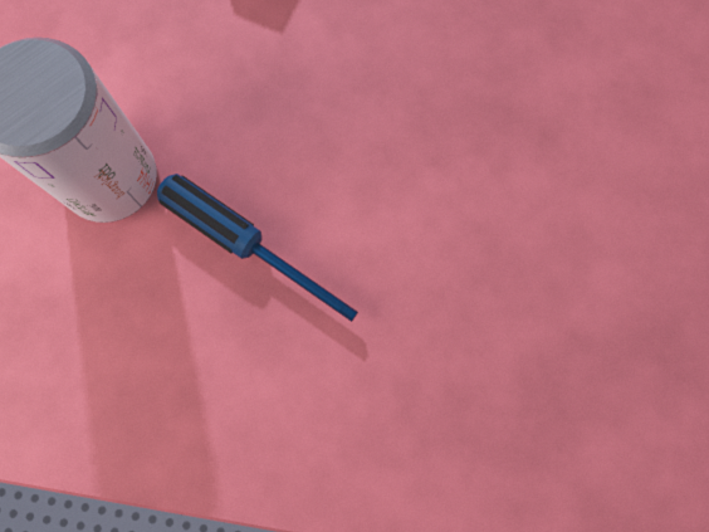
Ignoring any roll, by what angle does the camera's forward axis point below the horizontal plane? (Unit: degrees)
About 77°.
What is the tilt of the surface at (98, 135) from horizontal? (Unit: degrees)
About 90°.
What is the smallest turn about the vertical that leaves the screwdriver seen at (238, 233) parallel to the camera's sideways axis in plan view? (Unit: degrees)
About 34°.
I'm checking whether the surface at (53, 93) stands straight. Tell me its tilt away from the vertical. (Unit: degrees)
About 90°.
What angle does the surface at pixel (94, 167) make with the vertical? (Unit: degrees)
About 0°.
